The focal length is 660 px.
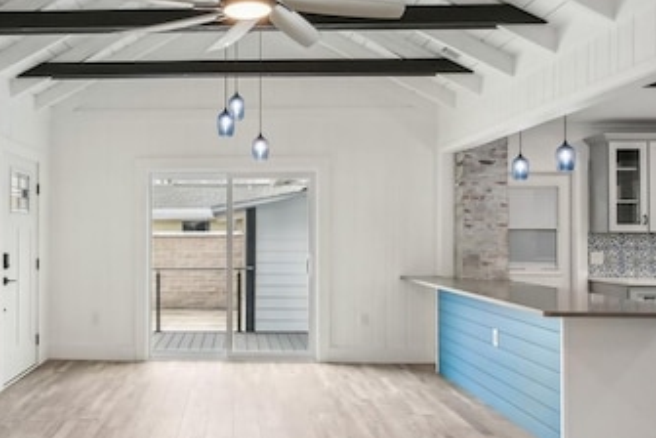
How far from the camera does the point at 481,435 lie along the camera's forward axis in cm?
480

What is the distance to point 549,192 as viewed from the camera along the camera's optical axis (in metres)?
7.77

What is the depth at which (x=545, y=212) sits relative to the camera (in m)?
7.77

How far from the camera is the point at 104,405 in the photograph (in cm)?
505

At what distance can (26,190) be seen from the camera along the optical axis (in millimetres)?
6210

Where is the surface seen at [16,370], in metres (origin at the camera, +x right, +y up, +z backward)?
(-2.94, -1.44, -5.86)

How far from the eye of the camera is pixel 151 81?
7.09 m

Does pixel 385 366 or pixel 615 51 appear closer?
pixel 615 51

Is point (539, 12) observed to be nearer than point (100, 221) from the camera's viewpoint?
Yes

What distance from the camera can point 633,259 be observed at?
7756mm

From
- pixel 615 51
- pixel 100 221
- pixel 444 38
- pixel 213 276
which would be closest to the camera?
pixel 615 51

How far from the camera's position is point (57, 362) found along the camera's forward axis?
672 cm

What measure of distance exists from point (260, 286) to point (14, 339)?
118 inches

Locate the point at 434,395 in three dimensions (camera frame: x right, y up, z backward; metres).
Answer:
(0.88, -1.52, -5.93)

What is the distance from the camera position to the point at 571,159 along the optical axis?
603cm

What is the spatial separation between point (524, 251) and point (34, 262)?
5272 millimetres

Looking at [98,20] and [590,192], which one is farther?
[590,192]

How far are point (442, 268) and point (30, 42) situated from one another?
4.73m

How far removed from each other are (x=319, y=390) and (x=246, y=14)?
371cm

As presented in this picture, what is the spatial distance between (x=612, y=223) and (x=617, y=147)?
2.58 feet

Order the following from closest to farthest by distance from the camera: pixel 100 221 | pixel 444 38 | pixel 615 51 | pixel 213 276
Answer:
pixel 615 51 < pixel 444 38 < pixel 100 221 < pixel 213 276

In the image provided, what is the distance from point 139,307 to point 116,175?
148 cm

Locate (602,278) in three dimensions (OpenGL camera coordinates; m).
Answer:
(2.82, -0.63, -7.57)
